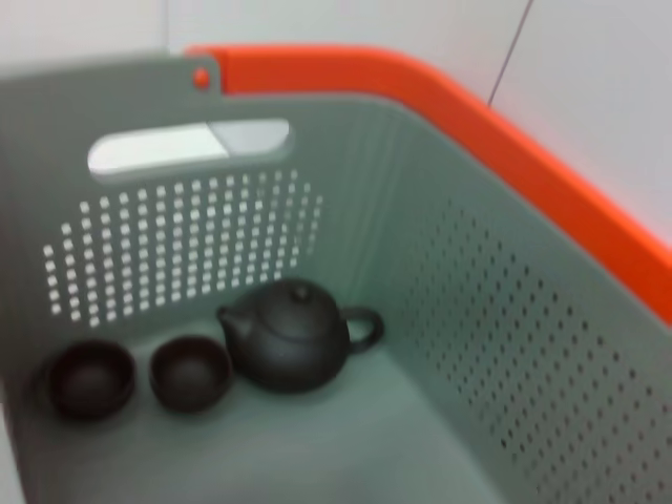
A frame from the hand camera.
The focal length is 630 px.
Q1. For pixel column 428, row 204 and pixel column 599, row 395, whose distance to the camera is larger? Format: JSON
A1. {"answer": "pixel column 428, row 204"}

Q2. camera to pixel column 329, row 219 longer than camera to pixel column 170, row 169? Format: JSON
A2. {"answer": true}

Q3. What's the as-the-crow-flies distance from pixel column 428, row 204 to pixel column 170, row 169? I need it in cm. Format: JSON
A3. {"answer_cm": 15}

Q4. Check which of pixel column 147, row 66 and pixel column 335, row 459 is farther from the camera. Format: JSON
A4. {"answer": "pixel column 335, row 459"}

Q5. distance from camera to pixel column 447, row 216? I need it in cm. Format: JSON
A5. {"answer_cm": 36}

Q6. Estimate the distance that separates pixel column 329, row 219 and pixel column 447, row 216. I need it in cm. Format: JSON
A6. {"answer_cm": 9}

